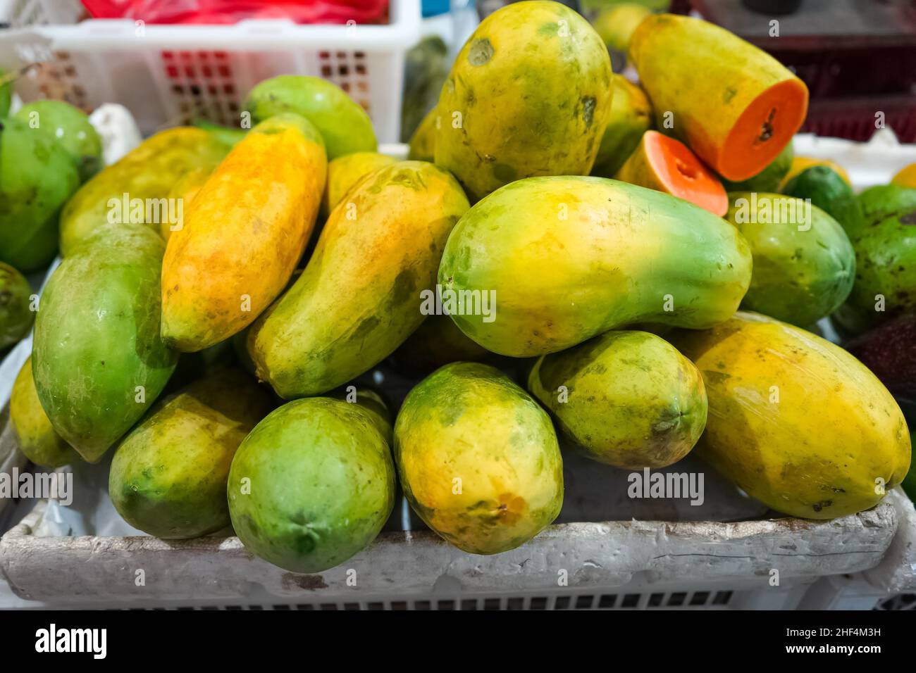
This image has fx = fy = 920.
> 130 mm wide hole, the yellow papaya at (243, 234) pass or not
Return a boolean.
True
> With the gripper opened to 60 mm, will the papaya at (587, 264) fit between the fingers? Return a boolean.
False
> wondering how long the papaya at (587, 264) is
Around 257 mm long.
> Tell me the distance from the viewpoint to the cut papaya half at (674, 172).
921 mm.
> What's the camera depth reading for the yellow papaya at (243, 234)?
Its depth is about 783 mm.
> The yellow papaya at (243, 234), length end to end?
Somewhere around 227 mm.
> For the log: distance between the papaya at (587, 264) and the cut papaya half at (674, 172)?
About 239 mm, straight-line.
